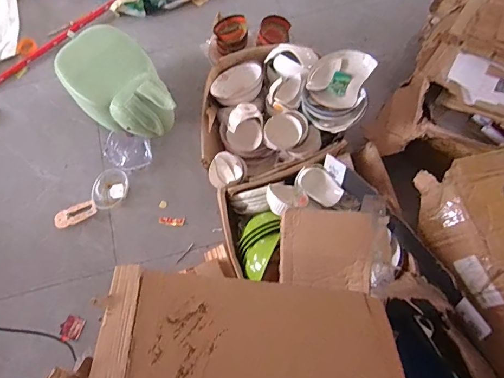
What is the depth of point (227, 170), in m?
1.084
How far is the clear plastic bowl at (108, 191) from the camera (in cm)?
125.3
